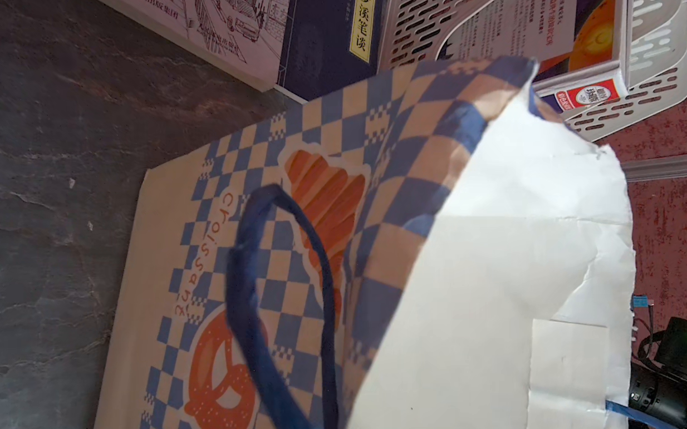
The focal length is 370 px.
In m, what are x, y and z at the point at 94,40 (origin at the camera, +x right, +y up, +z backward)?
(-0.173, 0.112, -0.269)

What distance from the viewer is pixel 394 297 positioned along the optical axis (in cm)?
8.4

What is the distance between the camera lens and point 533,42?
34.7cm

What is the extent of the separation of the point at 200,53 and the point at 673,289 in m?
0.91

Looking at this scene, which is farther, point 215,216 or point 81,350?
point 81,350

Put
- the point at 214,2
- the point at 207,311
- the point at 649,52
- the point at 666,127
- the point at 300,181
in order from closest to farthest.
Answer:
the point at 300,181 → the point at 207,311 → the point at 214,2 → the point at 649,52 → the point at 666,127

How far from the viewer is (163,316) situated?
214 millimetres

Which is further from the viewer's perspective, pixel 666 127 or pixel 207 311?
pixel 666 127

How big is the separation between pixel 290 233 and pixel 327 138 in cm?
3.8

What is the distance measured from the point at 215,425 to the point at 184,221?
11.0cm

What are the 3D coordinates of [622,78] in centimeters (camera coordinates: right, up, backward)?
(21.5, 9.7, -29.8)

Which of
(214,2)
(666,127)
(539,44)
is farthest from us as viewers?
(666,127)

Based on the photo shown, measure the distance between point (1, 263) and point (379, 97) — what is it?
24.7 centimetres

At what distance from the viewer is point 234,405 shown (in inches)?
6.05

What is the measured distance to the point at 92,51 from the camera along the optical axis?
0.875 feet

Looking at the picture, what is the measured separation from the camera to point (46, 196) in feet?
0.80

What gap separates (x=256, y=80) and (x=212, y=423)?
271mm

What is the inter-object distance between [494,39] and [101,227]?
376mm

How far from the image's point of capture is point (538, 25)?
1.142 feet

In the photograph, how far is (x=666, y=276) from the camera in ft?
2.46

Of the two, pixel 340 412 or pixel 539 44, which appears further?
pixel 539 44

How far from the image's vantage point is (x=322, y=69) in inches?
16.10

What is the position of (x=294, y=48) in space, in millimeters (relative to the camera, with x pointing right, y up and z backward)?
(-49, 153, -384)
